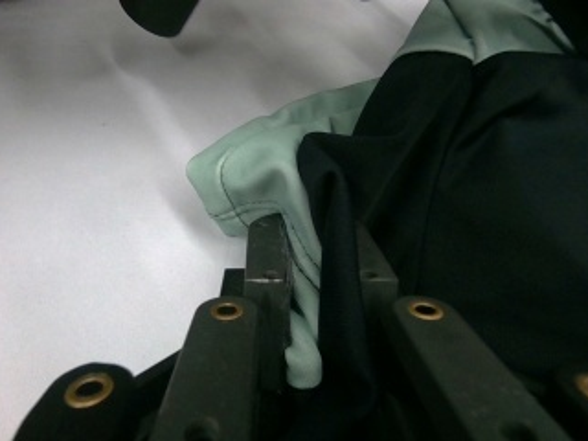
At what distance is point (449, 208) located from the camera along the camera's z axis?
0.379 ft

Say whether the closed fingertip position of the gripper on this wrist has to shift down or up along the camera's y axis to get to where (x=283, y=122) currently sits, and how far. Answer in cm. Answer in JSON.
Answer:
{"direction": "up", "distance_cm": 3.6}

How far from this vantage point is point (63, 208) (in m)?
0.121

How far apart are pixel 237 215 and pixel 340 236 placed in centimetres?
2.9

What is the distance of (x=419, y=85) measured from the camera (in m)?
0.131

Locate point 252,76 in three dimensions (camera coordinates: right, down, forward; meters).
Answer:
(-0.016, -0.056, 0.155)

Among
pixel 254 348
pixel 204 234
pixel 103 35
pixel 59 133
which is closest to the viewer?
pixel 254 348

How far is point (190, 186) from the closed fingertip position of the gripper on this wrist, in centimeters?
4.3

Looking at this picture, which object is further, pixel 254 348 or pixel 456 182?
pixel 456 182

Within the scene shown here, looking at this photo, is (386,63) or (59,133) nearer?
(59,133)

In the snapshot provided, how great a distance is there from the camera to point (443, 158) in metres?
0.124

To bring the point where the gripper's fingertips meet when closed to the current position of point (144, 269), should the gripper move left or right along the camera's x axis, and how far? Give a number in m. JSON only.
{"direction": "left", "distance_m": 0.046}

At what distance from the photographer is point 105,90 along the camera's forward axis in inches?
5.71

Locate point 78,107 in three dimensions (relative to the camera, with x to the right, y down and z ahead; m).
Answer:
(-0.079, -0.041, 0.141)

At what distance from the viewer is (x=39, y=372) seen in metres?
0.099

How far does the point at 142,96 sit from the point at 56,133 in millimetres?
33

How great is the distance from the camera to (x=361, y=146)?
0.370ft

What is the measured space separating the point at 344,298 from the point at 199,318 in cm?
2.8

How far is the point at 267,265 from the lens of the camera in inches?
3.20

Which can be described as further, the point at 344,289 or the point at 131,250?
the point at 131,250

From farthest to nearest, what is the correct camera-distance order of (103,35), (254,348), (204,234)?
1. (103,35)
2. (204,234)
3. (254,348)

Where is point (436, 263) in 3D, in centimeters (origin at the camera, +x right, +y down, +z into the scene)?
(3.6, 1.1, 10.5)

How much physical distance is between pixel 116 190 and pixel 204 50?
7.1 cm

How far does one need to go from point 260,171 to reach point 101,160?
0.222ft

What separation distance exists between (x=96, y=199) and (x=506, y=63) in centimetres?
14.3

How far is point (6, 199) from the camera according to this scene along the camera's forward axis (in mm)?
121

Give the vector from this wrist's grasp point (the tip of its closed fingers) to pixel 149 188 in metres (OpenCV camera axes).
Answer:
(-0.049, -0.017, 0.015)
